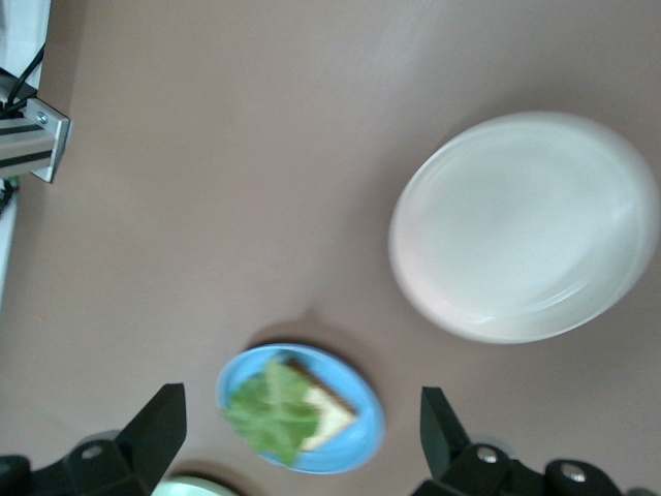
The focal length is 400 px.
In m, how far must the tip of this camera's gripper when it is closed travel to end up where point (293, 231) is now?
0.254

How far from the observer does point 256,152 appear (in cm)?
38.0

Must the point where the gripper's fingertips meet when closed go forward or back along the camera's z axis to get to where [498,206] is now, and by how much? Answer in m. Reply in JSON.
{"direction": "forward", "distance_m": 0.176}

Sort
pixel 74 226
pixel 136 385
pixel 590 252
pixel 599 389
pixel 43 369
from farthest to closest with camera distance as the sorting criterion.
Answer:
1. pixel 43 369
2. pixel 136 385
3. pixel 74 226
4. pixel 599 389
5. pixel 590 252

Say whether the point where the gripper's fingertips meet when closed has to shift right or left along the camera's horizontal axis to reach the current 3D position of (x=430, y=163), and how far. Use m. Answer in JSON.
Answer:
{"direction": "right", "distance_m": 0.090}

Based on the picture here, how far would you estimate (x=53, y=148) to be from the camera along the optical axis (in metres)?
0.422

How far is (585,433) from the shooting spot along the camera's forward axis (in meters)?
0.416

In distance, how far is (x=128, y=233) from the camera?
0.457 meters

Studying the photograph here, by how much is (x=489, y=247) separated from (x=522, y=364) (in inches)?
5.38

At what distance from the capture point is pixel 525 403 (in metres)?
0.420

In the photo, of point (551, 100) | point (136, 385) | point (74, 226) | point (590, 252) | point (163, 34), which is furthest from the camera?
point (136, 385)

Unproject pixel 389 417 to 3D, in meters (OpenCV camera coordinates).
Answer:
(0.067, 0.200, 0.473)

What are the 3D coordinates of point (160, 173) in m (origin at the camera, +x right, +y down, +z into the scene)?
(-0.180, -0.080, 0.415)

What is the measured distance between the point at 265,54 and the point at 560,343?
1.253 feet

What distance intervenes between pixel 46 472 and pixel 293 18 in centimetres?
33.6

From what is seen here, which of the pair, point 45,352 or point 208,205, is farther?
point 45,352

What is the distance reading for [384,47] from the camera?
1.045ft

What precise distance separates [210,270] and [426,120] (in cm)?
27.8

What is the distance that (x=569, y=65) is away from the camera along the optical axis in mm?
294

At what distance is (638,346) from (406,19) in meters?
0.355

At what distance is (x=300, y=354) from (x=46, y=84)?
389mm

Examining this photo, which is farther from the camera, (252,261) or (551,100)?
(252,261)

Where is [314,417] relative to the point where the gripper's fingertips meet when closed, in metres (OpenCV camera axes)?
(-0.011, 0.140, 0.310)

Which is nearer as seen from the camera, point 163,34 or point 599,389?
point 163,34

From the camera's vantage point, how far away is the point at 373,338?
1.418 feet

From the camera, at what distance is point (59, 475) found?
0.325 ft

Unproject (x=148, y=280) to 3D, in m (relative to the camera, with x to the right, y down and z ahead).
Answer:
(-0.222, 0.037, 0.478)
